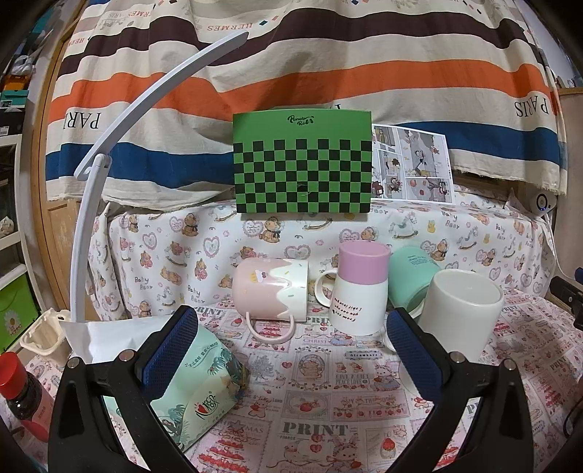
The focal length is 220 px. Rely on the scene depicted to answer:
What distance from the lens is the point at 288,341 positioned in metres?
0.26

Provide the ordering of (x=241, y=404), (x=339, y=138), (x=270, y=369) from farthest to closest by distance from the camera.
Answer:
(x=339, y=138)
(x=270, y=369)
(x=241, y=404)

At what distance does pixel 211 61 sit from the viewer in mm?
168

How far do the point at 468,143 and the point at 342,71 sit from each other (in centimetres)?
29.7

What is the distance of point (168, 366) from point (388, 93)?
500 mm

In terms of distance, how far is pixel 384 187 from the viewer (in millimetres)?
371

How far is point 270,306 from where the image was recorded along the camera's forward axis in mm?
260

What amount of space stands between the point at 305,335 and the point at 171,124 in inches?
14.48

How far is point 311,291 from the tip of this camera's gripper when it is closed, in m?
0.21

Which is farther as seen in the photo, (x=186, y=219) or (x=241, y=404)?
(x=186, y=219)

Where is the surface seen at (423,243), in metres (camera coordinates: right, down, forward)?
(0.202, 0.000, 0.296)

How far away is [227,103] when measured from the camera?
1.007 ft

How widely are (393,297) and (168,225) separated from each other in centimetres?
35.3

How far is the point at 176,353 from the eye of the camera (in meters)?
0.08

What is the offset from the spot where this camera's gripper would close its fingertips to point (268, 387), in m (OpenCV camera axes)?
(-0.021, 0.106, 0.055)

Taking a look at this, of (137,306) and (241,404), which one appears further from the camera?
(137,306)

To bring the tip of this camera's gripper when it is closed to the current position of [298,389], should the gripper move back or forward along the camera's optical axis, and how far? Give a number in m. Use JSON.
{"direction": "forward", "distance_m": 0.053}

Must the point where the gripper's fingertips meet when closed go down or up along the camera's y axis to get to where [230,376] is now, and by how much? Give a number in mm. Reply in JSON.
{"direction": "down", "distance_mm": 83}

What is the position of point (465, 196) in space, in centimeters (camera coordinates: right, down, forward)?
(38.1, -10.1, 36.8)

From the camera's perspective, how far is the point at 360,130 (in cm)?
23.9

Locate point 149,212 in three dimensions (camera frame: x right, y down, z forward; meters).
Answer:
(-0.242, -0.053, 0.330)

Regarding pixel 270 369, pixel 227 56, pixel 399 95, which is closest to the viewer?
pixel 270 369

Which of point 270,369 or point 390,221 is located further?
point 390,221

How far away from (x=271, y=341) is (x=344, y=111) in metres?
0.29

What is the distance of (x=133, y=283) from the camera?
1.115ft

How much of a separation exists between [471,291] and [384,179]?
0.28m

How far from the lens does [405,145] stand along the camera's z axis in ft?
1.21
